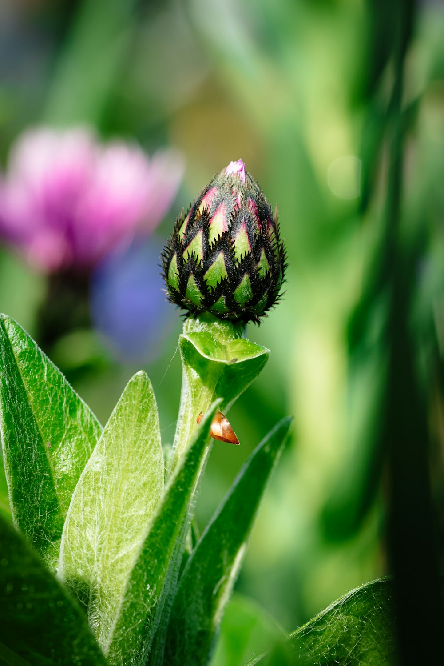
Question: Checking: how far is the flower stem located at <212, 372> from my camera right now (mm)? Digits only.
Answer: 134

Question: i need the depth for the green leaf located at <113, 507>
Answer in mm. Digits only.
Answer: 129

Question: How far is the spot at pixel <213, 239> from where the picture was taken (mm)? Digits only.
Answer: 136

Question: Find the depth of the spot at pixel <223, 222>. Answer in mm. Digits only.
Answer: 135

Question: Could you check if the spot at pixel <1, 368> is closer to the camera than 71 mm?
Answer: No

